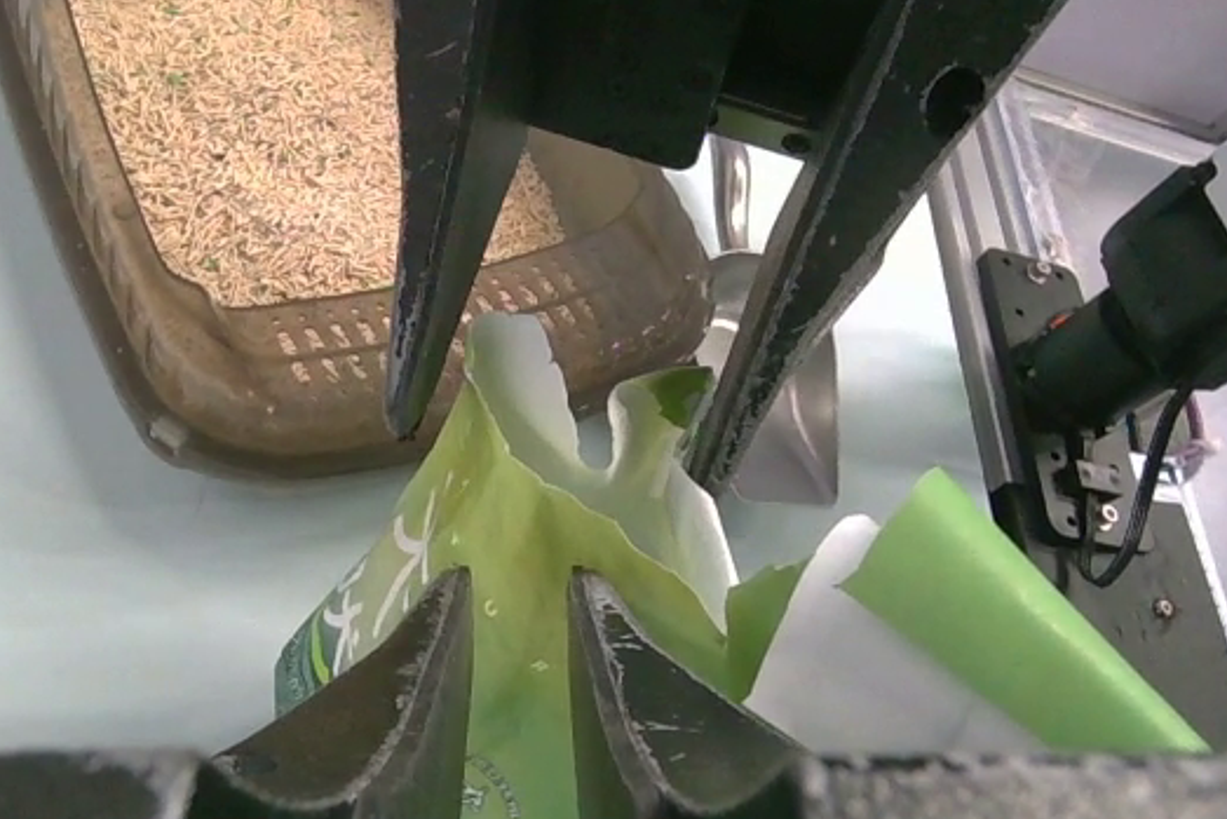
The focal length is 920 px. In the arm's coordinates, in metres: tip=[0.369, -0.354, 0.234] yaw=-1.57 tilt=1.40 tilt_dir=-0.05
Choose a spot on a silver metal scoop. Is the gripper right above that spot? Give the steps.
Silver metal scoop: at (789, 465)
Where the gripper would land: (497, 627)
Error right in the picture ~ 0.182 m
Error up in the picture ~ 0.164 m
Picture right, in the arm's axes = (cos(yaw), sin(yaw)) = (cos(-1.57), sin(-1.57)) = (0.001, -1.000)
Picture up, in the arm's axes = (-sin(yaw), cos(yaw)) = (1.000, 0.001)
Move = error right * picture right + error up * picture up = 0.182 * (0.001, -1.000) + 0.164 * (1.000, 0.001) = (0.164, -0.182) m
Goal = tip + move = (0.369, -0.354) + (0.164, -0.182) = (0.533, -0.536) m
Distance to move = sqrt(0.164**2 + (-0.182)**2) = 0.245 m
Lined up (within 0.02 m)? 0.245 >= 0.02, so no
